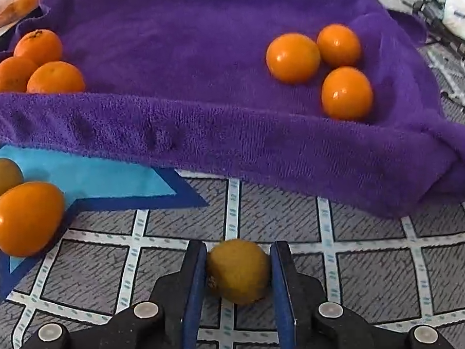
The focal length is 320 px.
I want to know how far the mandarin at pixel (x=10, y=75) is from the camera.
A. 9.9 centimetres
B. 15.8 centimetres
B. 15.8 centimetres
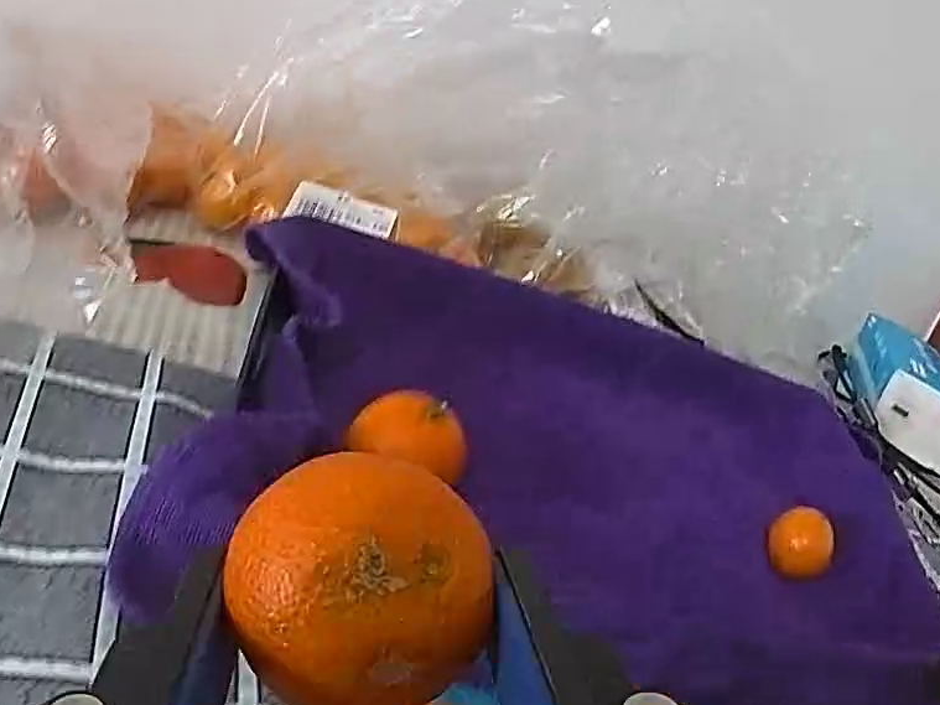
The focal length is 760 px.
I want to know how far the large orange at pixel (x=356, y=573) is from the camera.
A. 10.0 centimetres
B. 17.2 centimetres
A. 10.0 centimetres
